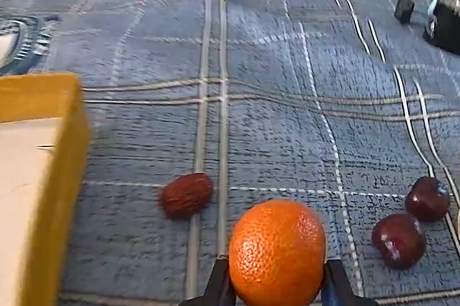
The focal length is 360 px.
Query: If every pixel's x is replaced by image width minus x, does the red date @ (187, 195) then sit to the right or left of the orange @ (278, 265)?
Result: Right
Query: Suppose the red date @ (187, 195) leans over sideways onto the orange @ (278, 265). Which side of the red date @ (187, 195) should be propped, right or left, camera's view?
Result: Right
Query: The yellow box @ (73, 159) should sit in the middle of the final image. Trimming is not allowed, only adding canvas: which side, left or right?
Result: Left
